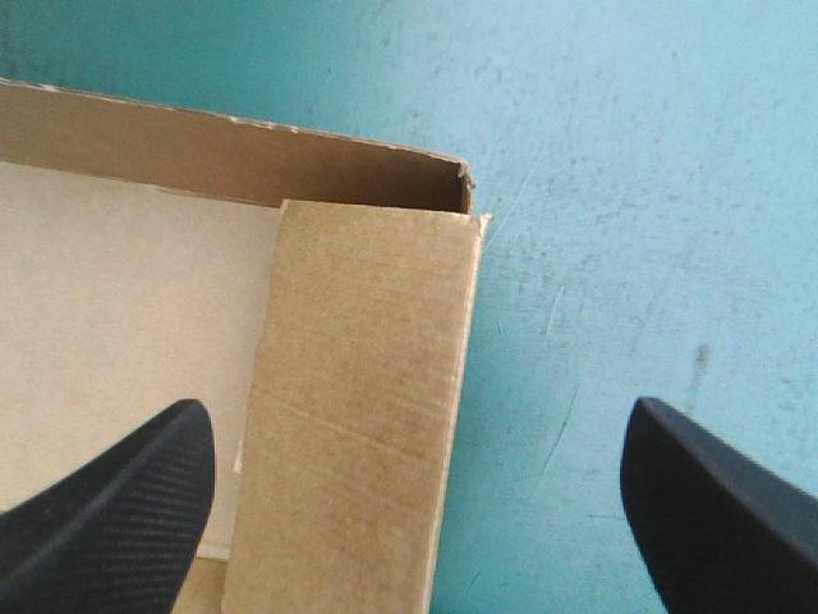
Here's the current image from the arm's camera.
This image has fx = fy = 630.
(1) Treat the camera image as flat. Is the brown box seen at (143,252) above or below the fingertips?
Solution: Above.
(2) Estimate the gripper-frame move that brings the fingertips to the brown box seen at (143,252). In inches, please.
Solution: 5.5 inches left, 1.2 inches down and 8.2 inches forward.
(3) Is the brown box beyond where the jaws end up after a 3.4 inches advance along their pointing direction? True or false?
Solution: True.
